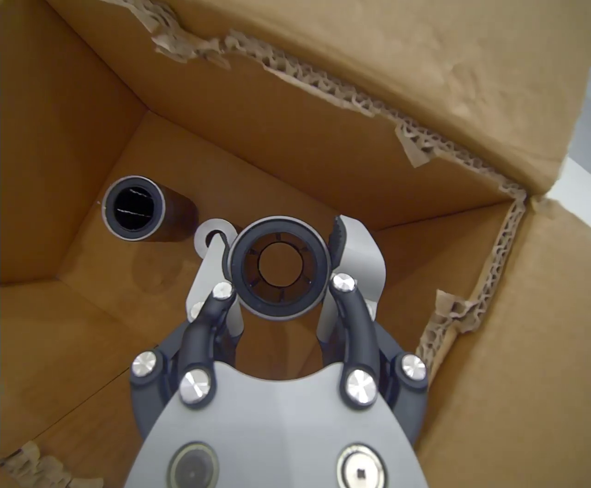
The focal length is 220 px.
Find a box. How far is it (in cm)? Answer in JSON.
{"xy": [421, 122], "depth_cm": 8.3}
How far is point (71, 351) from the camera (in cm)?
16.4
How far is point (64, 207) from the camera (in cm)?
20.7
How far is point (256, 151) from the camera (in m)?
0.197
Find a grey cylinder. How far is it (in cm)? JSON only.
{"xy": [140, 209], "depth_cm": 19.0}
